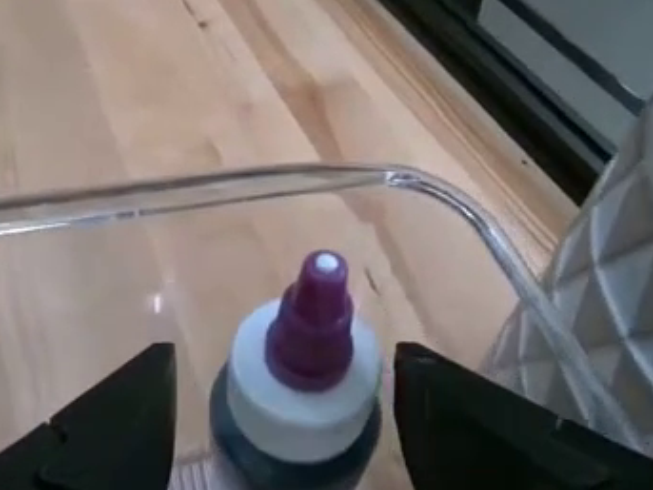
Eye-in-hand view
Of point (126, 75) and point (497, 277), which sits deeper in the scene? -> point (126, 75)
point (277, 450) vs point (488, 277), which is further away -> point (488, 277)
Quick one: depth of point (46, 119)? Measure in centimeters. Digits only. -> 28.8
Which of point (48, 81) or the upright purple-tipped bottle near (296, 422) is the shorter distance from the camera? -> upright purple-tipped bottle near (296, 422)
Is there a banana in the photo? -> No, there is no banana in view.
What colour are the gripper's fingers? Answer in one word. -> Black
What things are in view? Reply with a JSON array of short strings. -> ["bottle with a pointed tip", "clear plastic container", "textured object with a diamond pattern", "wooden surface", "black gripper fingers"]
